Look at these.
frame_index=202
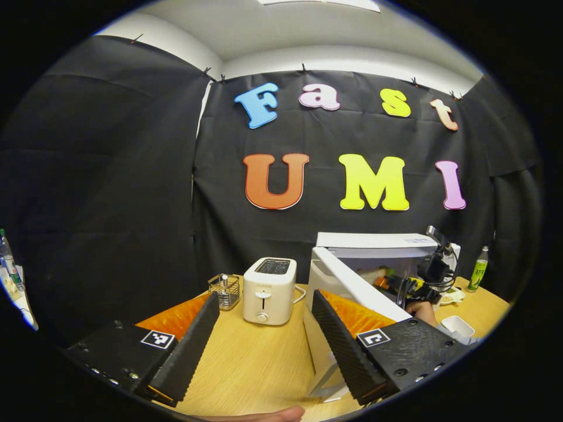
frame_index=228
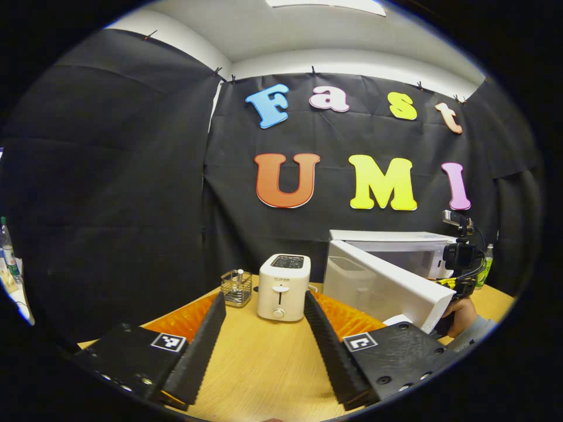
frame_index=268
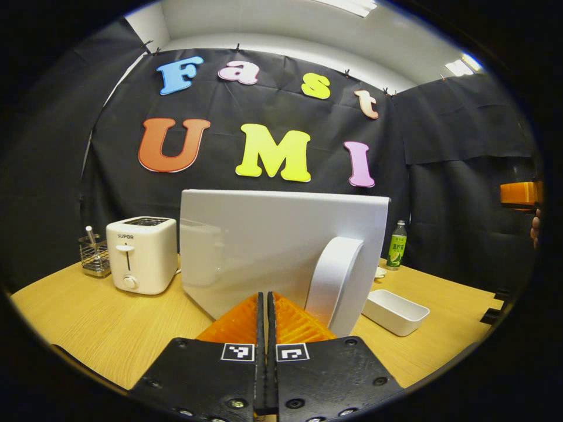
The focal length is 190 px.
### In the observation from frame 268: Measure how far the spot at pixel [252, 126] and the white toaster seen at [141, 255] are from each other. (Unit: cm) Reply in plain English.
As the crow flies, the spot at pixel [252, 126] to the white toaster seen at [141, 255] is 71.8 cm.

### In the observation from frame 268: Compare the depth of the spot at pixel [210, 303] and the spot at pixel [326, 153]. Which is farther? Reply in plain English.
When the spot at pixel [210, 303] and the spot at pixel [326, 153] are compared by camera distance, the farther is the spot at pixel [326, 153].

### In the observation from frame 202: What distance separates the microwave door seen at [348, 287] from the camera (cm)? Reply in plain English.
The distance from the camera to the microwave door seen at [348, 287] is 19.3 cm.

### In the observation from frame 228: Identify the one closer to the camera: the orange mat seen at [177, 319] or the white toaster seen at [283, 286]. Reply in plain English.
Of the orange mat seen at [177, 319] and the white toaster seen at [283, 286], the shallower in depth is the orange mat.

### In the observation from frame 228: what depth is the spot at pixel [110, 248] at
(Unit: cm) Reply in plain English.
By my estimate, the spot at pixel [110, 248] is 44.7 cm from the camera.

